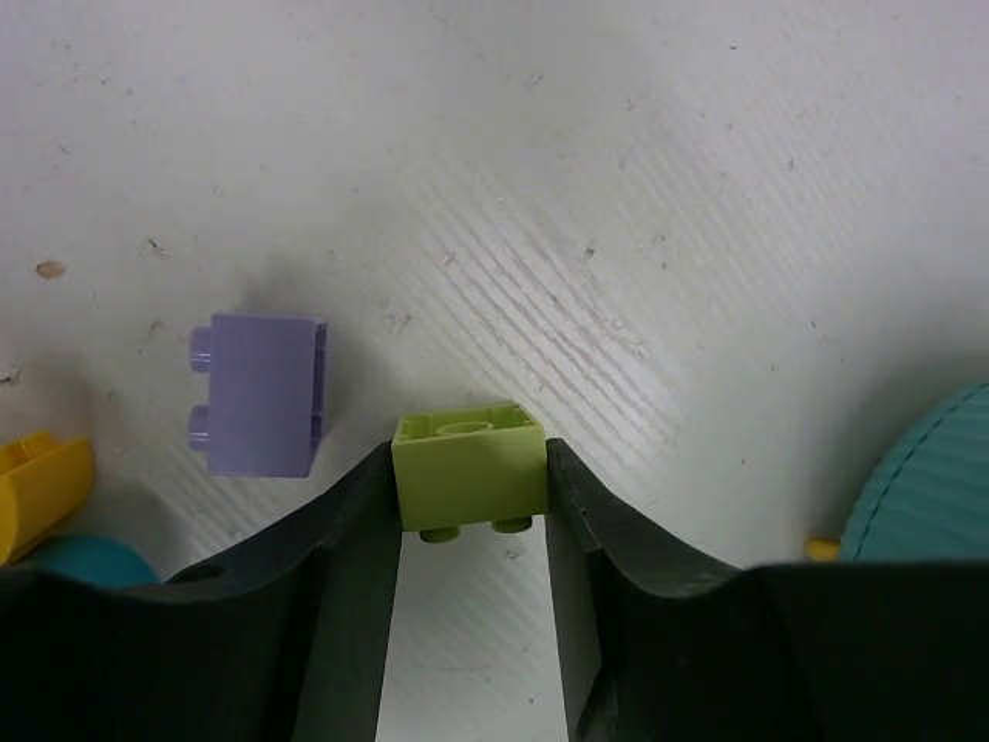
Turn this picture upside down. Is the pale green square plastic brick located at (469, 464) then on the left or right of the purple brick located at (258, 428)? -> Left.
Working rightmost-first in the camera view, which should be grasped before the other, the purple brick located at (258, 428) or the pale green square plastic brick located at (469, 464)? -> The pale green square plastic brick.
